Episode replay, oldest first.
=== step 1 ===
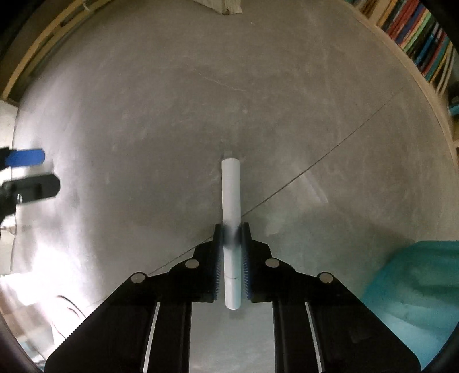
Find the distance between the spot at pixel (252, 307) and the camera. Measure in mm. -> about 118 millimeters
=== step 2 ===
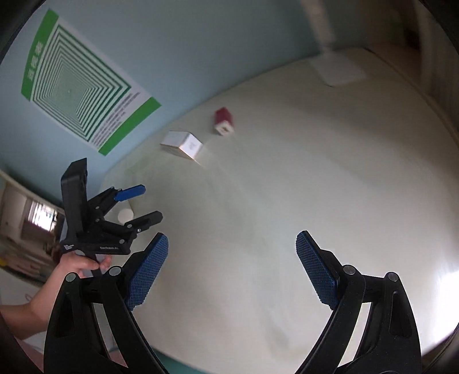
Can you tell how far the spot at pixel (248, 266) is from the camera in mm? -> about 235 millimeters
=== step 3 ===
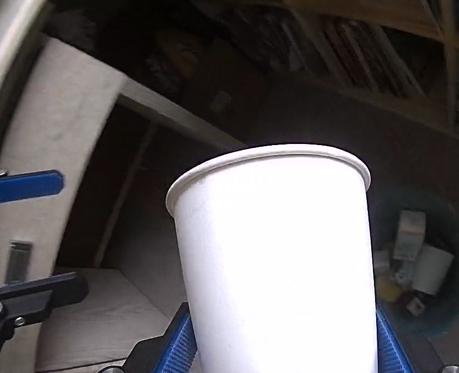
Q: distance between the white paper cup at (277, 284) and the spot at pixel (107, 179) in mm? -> about 1072 millimeters
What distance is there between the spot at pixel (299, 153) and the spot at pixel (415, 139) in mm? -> about 749 millimeters
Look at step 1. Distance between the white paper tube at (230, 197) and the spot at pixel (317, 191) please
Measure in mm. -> about 63 millimeters
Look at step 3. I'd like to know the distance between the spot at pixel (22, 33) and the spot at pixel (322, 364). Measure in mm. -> about 347 millimeters
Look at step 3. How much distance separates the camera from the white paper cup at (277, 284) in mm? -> about 82 millimeters
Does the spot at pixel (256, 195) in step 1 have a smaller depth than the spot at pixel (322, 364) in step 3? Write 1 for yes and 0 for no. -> 0
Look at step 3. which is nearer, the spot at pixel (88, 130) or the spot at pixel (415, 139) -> the spot at pixel (88, 130)
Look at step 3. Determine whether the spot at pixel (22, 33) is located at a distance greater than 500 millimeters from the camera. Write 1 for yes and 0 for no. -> 0
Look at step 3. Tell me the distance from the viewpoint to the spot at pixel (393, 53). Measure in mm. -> about 621 millimeters
